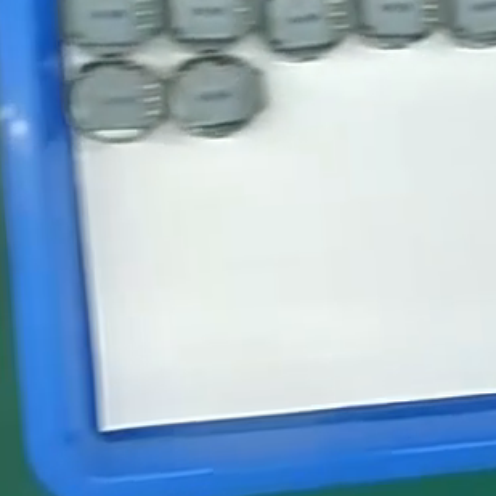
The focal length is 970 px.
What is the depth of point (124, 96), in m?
0.29
